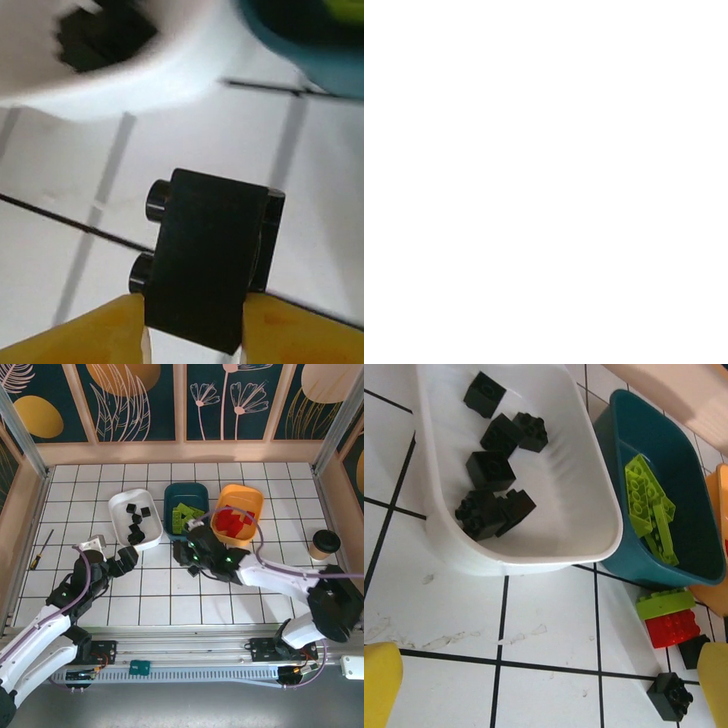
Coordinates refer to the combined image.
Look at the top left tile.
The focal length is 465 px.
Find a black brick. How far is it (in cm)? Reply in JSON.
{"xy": [213, 257], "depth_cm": 9.1}
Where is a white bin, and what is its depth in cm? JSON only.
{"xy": [42, 75], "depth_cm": 29.9}
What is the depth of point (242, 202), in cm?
9.2
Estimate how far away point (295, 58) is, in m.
0.168
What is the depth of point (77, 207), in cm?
27.9
